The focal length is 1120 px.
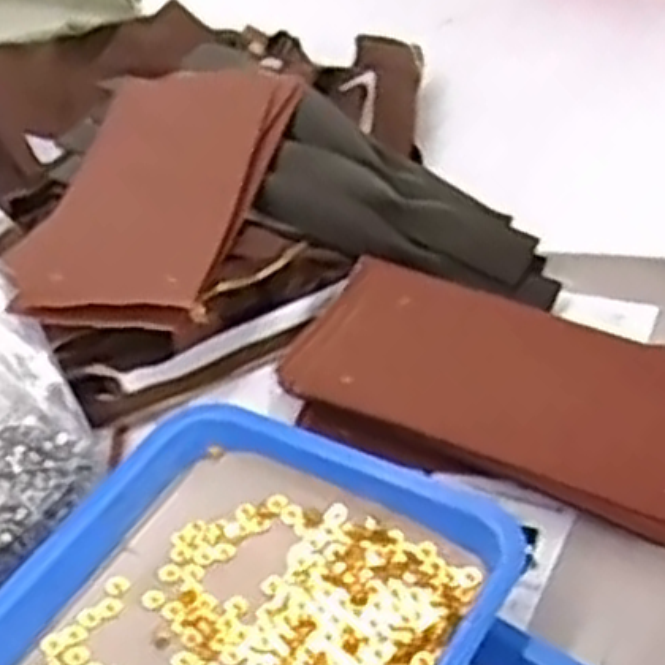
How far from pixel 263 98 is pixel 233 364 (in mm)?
201

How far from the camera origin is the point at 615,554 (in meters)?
0.576

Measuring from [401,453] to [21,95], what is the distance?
0.443 m

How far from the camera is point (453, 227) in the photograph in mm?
729

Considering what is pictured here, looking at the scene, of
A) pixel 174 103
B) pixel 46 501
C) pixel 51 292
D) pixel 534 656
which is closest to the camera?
pixel 534 656

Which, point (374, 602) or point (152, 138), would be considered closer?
point (374, 602)

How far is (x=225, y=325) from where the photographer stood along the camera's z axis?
73.1 centimetres

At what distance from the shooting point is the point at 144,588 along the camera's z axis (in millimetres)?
572

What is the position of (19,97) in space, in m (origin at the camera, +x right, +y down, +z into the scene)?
(-0.237, -0.177, 0.894)

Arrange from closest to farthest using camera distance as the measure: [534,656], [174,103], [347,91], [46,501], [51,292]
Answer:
[534,656] → [46,501] → [51,292] → [174,103] → [347,91]

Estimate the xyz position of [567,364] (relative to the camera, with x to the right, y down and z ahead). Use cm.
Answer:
(13.7, 1.9, 64.8)

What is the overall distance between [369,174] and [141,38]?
0.320 meters

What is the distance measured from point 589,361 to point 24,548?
0.334 meters

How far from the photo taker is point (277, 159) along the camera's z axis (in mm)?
793

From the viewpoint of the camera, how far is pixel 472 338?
2.181ft

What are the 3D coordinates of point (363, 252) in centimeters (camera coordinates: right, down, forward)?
(2.1, -5.2, 74.8)

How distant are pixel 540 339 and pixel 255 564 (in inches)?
8.55

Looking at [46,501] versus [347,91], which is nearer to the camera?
[46,501]

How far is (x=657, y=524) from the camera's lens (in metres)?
0.568

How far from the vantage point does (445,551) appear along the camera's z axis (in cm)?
56.4

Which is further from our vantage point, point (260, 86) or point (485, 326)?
point (260, 86)

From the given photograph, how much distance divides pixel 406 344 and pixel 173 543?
0.598ft

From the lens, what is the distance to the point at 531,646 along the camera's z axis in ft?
1.720
